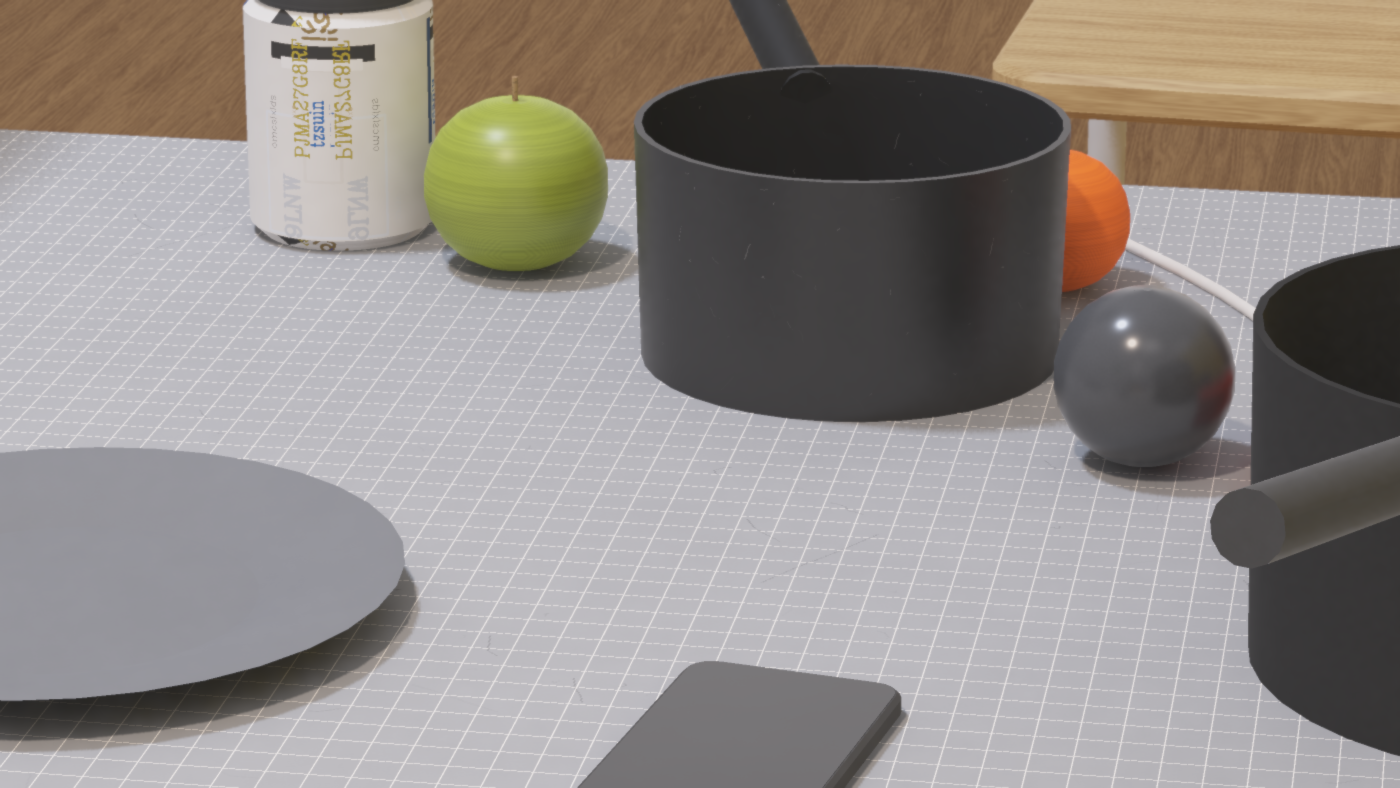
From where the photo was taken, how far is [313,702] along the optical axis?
143.0cm

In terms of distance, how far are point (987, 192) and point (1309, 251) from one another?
269mm

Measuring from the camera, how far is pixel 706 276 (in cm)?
168.8

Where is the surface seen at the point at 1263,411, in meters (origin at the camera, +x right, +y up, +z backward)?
(0.180, -0.006, -1.419)

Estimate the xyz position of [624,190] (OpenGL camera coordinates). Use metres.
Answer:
(-0.033, 0.090, -1.975)

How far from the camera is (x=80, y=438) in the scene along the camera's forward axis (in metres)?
1.67

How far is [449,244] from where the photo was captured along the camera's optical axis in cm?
185.3

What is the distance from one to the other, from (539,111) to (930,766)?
53.0 centimetres

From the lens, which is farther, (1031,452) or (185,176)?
(185,176)

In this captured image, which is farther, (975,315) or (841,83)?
(841,83)

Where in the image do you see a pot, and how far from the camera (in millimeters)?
[848,254], 1662 millimeters

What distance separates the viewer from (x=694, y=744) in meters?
1.38

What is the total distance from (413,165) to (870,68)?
210 mm

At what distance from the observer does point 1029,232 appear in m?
1.69

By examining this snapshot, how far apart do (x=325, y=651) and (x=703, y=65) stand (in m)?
3.25

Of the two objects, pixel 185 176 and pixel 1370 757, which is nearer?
pixel 1370 757

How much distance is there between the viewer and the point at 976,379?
1.69m

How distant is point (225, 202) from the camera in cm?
195.7
